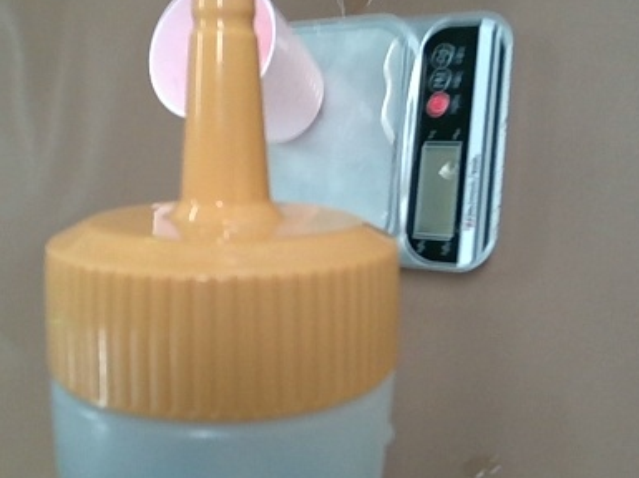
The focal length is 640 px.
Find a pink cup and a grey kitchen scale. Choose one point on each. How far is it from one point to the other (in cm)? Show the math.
Pink cup: pixel (292, 80), depth ≈ 33.8 cm
Grey kitchen scale: pixel (402, 146), depth ≈ 36.7 cm
Gap across the image ≈ 7.0 cm
Depth gap = 36.7 − 33.8 = 2.9 cm
Total distance = √(gap across the image² + depth gap²) = √(7.0² + 2.9²) = 7.6 cm
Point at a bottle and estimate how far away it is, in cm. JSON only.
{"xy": [221, 319], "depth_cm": 7.1}
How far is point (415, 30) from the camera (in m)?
0.38
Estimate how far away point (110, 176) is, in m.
0.51
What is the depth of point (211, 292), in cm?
7.2
